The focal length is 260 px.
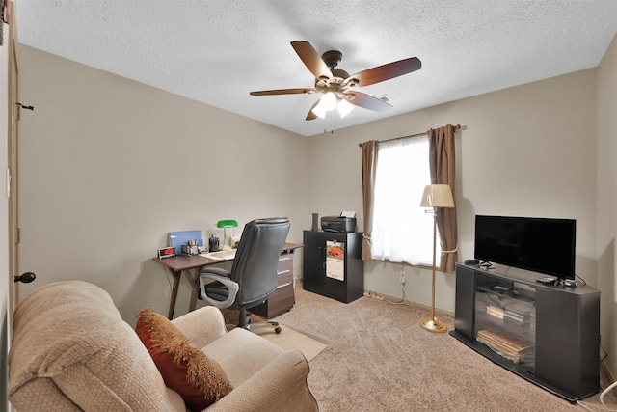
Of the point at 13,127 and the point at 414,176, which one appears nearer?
the point at 13,127

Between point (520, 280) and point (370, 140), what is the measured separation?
231cm

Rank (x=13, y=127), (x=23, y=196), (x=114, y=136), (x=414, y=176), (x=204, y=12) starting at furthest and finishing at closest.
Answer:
(x=414, y=176) > (x=114, y=136) > (x=23, y=196) > (x=204, y=12) > (x=13, y=127)

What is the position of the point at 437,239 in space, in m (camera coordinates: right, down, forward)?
(1.50, 0.39, 3.04)

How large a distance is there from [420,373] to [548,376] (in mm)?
849

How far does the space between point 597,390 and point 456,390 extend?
94 cm

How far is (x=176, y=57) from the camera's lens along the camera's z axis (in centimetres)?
214

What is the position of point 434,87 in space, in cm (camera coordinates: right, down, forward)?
(127, -119, 263)

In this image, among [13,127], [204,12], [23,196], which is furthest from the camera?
[23,196]

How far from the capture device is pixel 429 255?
10.1 feet

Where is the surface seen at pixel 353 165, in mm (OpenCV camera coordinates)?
(660, -596, 3850)

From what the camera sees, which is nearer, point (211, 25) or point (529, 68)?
point (211, 25)

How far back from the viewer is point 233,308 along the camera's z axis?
87.5 inches

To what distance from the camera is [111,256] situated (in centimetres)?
241

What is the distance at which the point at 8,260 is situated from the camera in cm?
113

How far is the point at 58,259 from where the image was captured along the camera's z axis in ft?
7.00

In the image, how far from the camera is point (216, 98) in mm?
2941

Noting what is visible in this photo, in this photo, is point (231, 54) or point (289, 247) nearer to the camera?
point (231, 54)

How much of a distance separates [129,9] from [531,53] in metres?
2.89

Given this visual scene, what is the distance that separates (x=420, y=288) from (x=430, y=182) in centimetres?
130

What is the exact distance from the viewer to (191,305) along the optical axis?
2.41 m

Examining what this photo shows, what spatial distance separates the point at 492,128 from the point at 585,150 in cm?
74

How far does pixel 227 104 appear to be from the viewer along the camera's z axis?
3.11 metres
